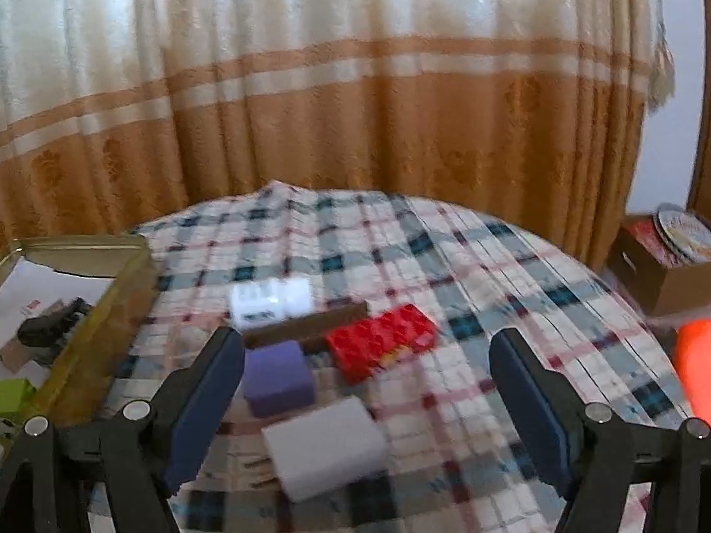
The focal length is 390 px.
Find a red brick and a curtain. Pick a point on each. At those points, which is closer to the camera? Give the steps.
Red brick: at (383, 338), depth ≈ 22.1 cm
Curtain: at (267, 49), depth ≈ 52.3 cm
Depths: 22.1 < 52.3
Closer: red brick
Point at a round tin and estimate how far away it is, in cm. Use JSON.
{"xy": [680, 249], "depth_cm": 69.6}
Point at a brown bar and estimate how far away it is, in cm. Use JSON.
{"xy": [306, 330], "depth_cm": 23.7}
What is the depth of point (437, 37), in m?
0.61
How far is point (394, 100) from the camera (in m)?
0.59
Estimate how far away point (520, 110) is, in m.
0.71
